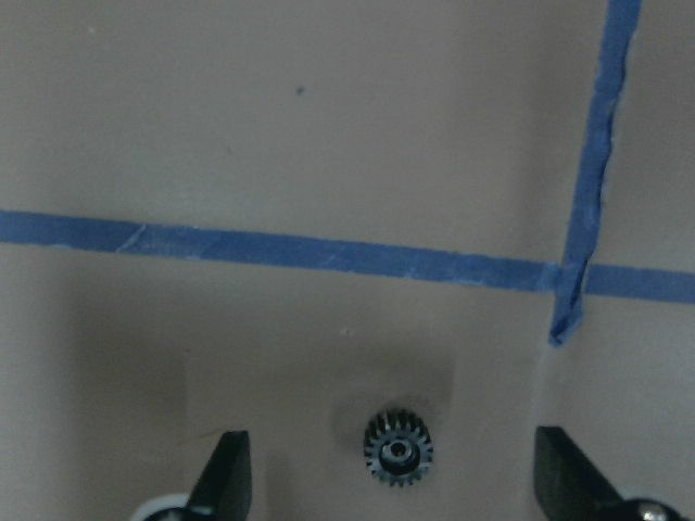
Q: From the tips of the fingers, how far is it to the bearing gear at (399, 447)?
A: 4 millimetres
